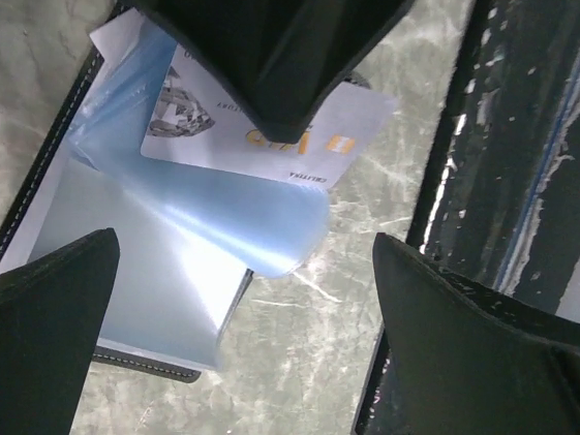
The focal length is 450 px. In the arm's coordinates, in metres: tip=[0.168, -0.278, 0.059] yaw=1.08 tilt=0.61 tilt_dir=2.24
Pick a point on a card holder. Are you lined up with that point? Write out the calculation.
Card holder: pixel (177, 298)
Where the gripper would land, going straight down: (224, 205)
Offset right in the picture: about -0.020 m
Offset up in the picture: about -0.047 m
Picture right, in the arm's axes = (cos(yaw), sin(yaw)) = (cos(1.08), sin(1.08)) = (0.471, 0.882)
Picture up, in the arm's axes = (-sin(yaw), cos(yaw)) = (-0.882, 0.471)
Move = offset right * picture right + offset up * picture up = -0.020 * (0.471, 0.882) + (-0.047) * (-0.882, 0.471) = (0.032, -0.040) m
Goal = tip + move = (0.168, -0.278) + (0.032, -0.040) = (0.200, -0.318) m
Length of the move = sqrt(0.032^2 + (-0.040)^2) = 0.051 m
Lined up (within 0.02 m)? 0.051 >= 0.02, so no
